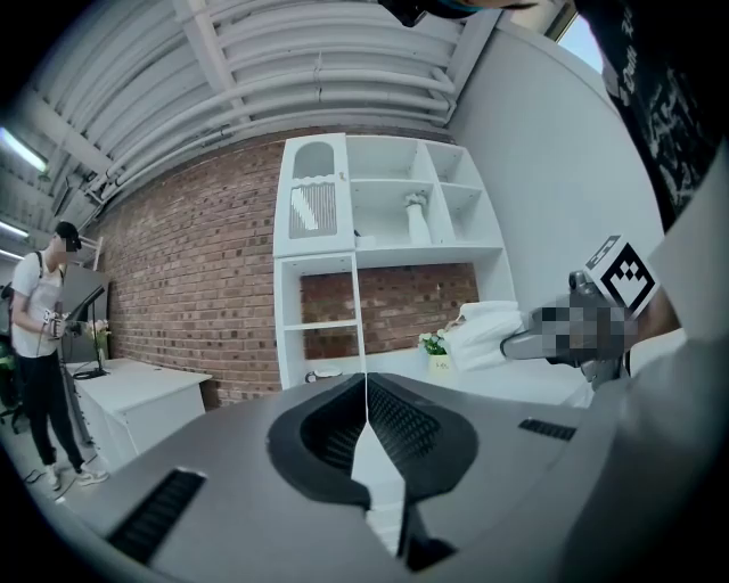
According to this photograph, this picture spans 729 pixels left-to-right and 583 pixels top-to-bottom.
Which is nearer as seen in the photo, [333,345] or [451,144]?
[333,345]

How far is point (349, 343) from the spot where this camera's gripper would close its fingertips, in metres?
0.776

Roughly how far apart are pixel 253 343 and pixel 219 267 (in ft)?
1.648

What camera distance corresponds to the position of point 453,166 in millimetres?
855

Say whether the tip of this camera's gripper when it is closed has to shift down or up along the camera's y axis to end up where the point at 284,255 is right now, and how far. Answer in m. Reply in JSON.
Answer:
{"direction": "up", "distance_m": 0.178}

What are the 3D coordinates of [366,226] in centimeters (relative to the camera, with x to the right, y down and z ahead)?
(1.2, -33.7, 86.7)

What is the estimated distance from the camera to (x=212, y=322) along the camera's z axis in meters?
0.794

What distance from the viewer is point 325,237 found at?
58.8 centimetres

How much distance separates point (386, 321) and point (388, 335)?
0.238 ft

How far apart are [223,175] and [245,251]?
0.721 m

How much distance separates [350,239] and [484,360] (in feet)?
1.742

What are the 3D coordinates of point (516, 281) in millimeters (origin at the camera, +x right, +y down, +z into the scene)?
(975, -56, 890)

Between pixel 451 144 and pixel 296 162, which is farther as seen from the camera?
pixel 451 144

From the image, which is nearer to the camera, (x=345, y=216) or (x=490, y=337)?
(x=490, y=337)

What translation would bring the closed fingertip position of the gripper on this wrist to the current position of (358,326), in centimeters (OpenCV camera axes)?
(-2.7, 6.6, 45.5)

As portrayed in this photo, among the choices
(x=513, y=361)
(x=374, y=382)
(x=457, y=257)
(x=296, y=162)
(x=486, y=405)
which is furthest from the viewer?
(x=457, y=257)

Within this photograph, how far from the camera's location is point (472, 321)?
7.60 inches

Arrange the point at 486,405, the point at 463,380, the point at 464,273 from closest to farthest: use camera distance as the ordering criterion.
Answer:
the point at 486,405 < the point at 463,380 < the point at 464,273

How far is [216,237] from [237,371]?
82.0cm

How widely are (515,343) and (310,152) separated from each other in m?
0.952

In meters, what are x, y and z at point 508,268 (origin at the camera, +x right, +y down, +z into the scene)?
(0.657, -0.102, 0.646)

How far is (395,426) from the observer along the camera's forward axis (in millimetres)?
74

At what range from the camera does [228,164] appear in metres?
0.943

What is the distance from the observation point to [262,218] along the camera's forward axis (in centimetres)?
90.6

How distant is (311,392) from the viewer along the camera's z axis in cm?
8.2

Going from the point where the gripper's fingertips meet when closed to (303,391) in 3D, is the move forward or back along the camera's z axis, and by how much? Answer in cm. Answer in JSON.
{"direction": "back", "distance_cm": 2.8}

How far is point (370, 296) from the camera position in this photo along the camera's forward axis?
895mm
